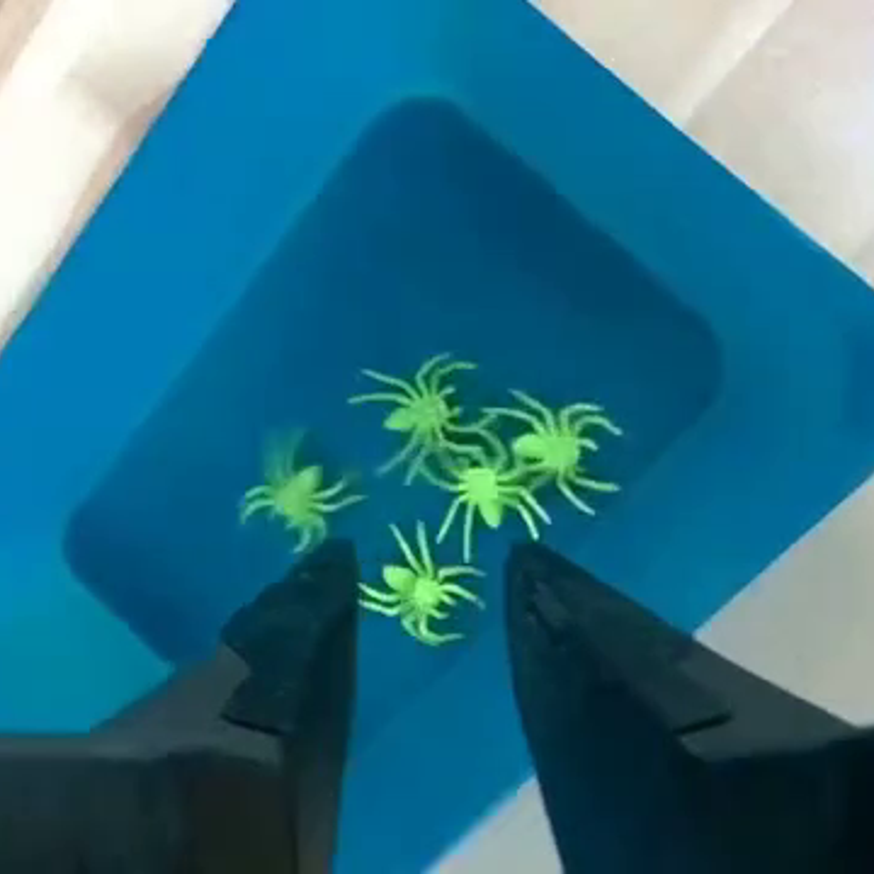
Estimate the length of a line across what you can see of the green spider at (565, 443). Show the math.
Real span ~ 2.3 cm
Edges: (529, 469), (606, 415)
Span in pixels = sqrt((606 - 529)**2 + (469 - 415)**2) = 94 px
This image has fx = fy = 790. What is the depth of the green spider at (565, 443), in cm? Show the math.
Distance = focal length * real span / span in pixels = 790 * 2.3 / 94 = 19.3 cm
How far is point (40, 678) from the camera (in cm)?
19.5
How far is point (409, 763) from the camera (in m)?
0.194
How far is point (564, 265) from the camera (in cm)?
18.7
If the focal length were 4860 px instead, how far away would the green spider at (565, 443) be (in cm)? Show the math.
Distance = focal length * real span / span in pixels = 4860 * 2.3 / 94 = 118.9 cm
